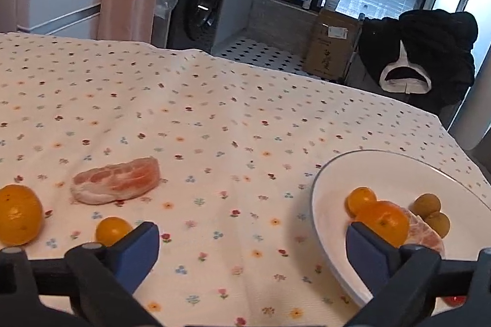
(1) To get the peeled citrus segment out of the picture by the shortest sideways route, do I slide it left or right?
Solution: left
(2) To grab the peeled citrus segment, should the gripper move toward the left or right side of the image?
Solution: left
